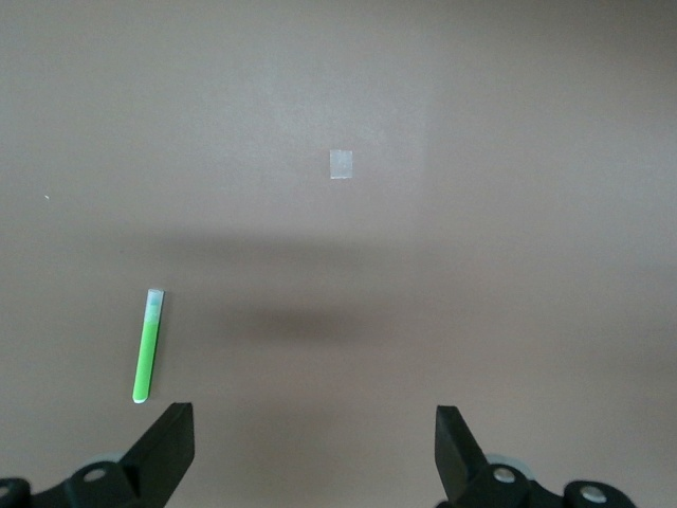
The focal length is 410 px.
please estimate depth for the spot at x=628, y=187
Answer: about 488 mm
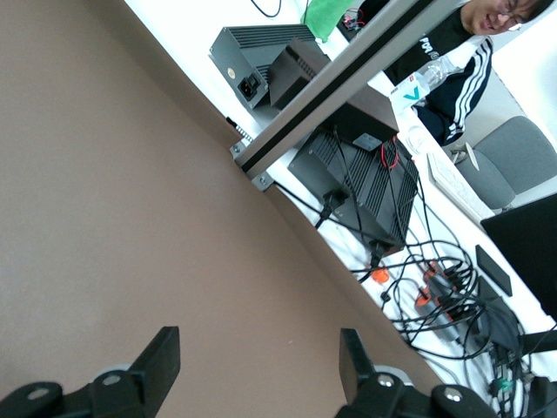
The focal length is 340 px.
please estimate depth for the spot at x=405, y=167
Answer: about 685 mm
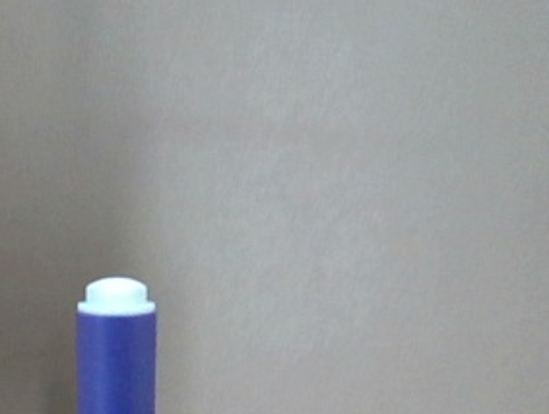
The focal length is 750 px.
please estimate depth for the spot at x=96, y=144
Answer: about 313 mm
